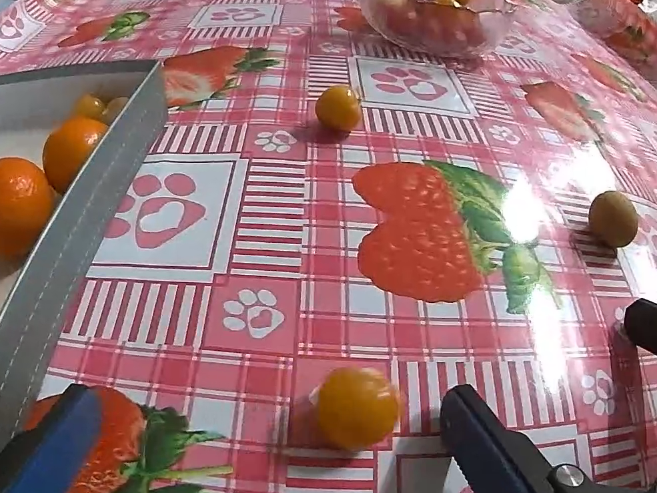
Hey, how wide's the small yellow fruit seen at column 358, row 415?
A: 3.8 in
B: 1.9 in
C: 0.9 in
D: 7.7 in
C: 0.9 in
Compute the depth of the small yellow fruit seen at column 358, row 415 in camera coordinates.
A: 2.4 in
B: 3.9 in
B: 3.9 in
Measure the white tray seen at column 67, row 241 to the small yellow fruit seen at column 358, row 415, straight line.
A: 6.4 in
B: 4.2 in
B: 4.2 in
